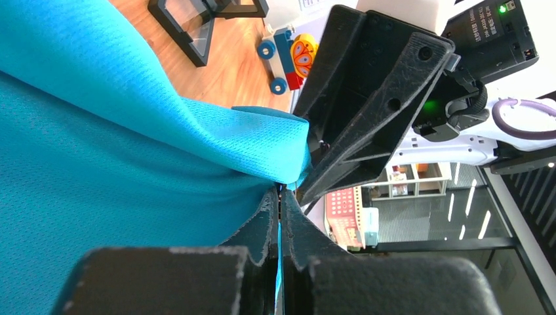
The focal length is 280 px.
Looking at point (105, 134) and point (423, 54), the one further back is point (423, 54).
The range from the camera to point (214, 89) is 301 millimeters.
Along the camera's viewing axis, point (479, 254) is 3993 millimeters out.
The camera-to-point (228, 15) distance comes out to 297 millimeters.
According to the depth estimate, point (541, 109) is 364 millimeters from the camera.
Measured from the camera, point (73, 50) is 98 millimeters away.
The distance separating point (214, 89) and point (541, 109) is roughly 413 millimeters.
